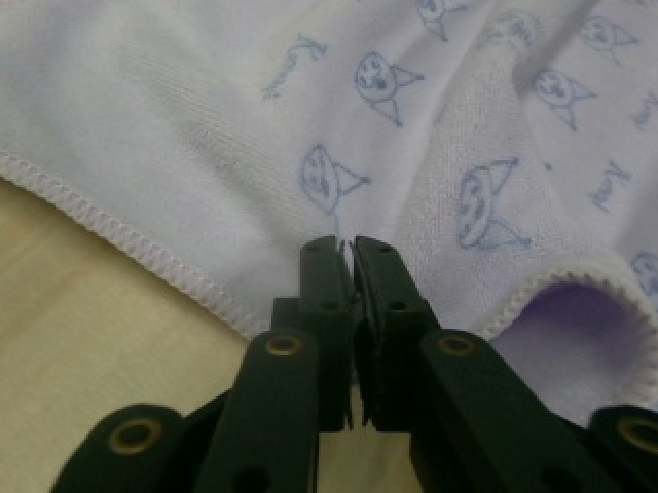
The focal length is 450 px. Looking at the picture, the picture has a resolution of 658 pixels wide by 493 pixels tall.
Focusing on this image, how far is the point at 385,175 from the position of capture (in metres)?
0.13

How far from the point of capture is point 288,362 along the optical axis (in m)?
0.07

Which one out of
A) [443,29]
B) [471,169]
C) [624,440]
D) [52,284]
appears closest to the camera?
[624,440]

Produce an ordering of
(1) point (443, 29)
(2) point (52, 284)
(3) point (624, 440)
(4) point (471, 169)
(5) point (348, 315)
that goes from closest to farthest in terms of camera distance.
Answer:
1. (3) point (624, 440)
2. (5) point (348, 315)
3. (2) point (52, 284)
4. (4) point (471, 169)
5. (1) point (443, 29)

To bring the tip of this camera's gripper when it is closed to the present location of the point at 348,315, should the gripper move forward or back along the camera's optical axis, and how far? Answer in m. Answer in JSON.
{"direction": "back", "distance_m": 0.036}

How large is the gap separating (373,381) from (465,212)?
6.3 centimetres

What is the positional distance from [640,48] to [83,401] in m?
0.26

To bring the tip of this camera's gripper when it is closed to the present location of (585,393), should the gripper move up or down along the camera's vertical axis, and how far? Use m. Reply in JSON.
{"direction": "down", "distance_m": 0.029}

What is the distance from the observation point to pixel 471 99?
155 millimetres

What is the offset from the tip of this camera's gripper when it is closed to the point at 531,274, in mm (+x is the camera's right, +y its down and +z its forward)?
(48, -1, 2)

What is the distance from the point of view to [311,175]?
0.12 m

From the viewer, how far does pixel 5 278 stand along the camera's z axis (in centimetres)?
9.7

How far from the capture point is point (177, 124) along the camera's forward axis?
4.23 inches

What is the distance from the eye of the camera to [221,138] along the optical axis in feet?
0.35

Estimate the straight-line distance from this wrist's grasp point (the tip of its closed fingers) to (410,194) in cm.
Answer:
3.2

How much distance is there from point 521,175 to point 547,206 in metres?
0.01

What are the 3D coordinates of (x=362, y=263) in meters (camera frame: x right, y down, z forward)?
(0.007, 0.004, 0.093)

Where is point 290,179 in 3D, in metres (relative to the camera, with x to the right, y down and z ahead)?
(-0.010, -0.017, 0.110)

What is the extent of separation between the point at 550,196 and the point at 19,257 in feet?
0.48

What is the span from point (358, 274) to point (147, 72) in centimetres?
7.5

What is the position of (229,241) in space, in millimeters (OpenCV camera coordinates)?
(-22, -1, 99)

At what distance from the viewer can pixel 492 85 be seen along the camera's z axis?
163 mm

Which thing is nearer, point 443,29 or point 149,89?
point 149,89

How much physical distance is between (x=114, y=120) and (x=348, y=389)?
8.2 cm

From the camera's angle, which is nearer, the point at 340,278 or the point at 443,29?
the point at 340,278

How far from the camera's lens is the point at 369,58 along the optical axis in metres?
0.15
